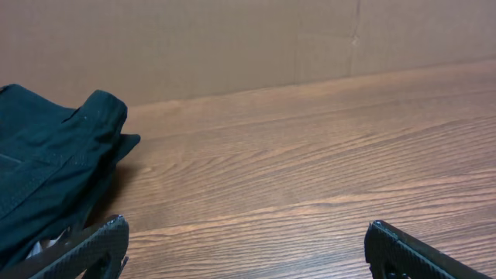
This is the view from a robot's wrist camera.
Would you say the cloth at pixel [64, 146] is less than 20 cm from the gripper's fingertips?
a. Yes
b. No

b

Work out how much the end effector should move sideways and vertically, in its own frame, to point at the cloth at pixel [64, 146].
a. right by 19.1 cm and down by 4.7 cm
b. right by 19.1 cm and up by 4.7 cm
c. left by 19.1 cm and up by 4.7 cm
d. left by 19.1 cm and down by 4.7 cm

d

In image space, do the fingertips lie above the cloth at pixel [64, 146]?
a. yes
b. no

b

